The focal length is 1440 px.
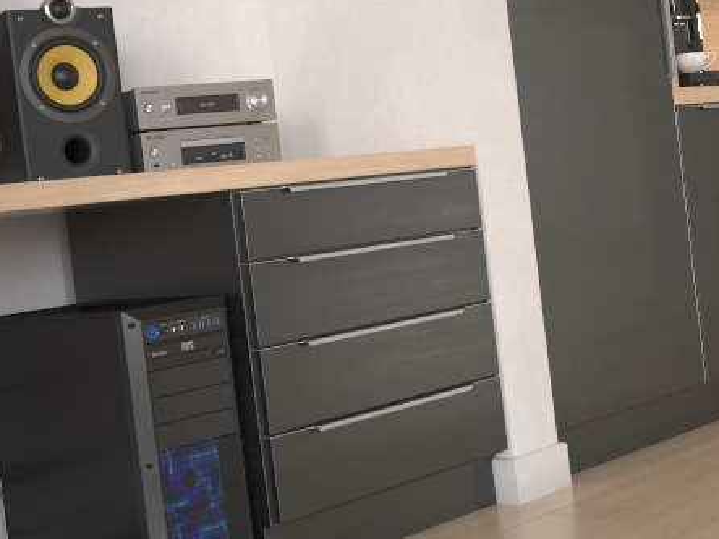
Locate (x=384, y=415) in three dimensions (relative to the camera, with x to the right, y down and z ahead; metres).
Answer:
(0.05, 0.28, 2.74)

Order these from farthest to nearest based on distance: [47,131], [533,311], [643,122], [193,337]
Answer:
[643,122] → [533,311] → [47,131] → [193,337]

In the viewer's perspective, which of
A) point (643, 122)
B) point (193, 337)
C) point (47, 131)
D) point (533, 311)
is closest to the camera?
point (193, 337)

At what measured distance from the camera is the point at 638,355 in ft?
10.8

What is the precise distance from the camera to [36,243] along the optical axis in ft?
9.62

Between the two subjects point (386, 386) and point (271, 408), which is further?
point (386, 386)

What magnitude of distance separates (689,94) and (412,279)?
1099 mm

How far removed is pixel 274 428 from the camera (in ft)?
8.38

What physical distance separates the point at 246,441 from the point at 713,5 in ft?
9.10

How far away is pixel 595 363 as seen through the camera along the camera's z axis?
3.19 meters

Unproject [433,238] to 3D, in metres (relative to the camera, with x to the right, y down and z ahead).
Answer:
(0.15, -0.06, 2.83)

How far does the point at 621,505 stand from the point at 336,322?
0.69 m

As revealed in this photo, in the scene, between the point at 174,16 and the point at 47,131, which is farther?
the point at 174,16

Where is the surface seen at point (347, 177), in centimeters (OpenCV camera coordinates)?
(-2, -17, 270)

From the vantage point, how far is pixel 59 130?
8.80ft

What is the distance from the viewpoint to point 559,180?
123 inches

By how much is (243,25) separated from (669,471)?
1.39 meters

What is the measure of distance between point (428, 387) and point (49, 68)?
0.93 m

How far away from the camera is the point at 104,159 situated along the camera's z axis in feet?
8.92

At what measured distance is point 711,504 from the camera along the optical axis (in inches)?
108

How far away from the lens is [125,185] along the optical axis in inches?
93.2

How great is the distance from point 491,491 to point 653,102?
1.04 m

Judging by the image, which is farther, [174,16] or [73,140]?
[174,16]
